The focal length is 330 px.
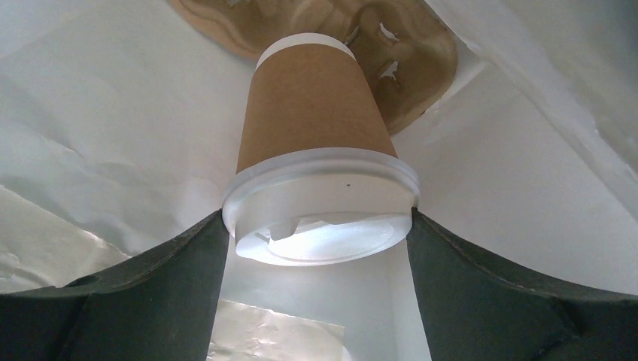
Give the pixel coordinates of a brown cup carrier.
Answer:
(414, 53)

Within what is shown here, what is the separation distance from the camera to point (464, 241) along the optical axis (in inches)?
4.19

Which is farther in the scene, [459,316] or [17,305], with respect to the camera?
[459,316]

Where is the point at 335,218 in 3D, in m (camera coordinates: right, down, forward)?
(0.005, 0.013, 0.114)

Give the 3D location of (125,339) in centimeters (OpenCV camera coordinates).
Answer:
(-4.1, 3.3, 6.7)

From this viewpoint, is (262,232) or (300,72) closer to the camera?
(262,232)

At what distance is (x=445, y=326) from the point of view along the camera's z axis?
0.337 feet

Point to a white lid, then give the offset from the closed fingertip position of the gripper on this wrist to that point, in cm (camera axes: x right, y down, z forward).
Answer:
(323, 207), offset (0.2, -0.8, -3.8)

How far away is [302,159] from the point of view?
0.371ft

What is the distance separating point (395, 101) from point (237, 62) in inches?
5.12

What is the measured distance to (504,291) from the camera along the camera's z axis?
0.070 meters

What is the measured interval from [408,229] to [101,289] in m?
0.111

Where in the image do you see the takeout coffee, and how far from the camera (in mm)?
[312, 121], 129 mm

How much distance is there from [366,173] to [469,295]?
0.050 meters

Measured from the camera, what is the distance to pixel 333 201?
0.112 m

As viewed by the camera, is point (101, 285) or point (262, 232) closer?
point (101, 285)

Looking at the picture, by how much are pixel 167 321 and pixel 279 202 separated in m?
0.049

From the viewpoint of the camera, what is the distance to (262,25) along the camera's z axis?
0.228m

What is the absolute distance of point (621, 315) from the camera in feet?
0.147

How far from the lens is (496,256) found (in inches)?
3.66

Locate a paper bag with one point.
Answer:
(113, 128)
